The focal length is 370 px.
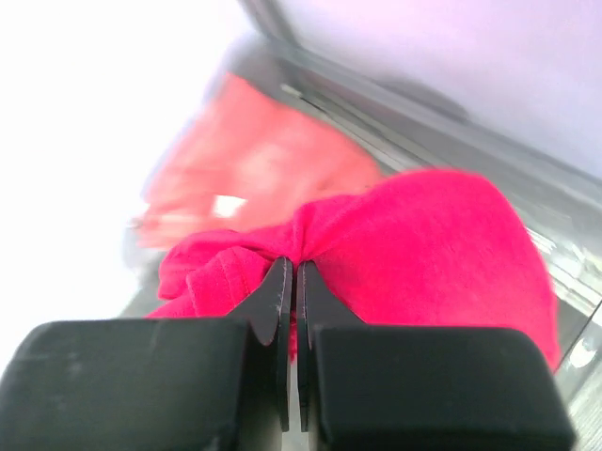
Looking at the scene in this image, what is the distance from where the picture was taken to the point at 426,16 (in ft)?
0.850

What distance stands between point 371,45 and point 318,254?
11.03 inches

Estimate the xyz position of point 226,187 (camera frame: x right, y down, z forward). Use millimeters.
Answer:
(-86, -42, 414)

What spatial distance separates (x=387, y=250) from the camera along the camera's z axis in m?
0.150

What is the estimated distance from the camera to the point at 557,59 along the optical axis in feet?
0.703

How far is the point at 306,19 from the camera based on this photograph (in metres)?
0.379

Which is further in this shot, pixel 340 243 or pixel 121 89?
pixel 121 89

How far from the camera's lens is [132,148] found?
380 mm

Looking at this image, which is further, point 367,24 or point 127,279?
point 127,279

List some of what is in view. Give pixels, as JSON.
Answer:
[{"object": "crimson t-shirt", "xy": [433, 235]}]

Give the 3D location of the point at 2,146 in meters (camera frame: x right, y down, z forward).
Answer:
(-0.242, -0.064, 0.294)

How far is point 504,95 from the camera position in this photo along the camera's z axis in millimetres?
274

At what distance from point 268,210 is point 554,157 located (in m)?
0.267

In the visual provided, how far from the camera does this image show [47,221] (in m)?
0.362

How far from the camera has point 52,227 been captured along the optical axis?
370 mm

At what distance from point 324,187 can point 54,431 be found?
385mm

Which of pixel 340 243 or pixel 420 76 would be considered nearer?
pixel 340 243

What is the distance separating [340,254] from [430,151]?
0.914 ft
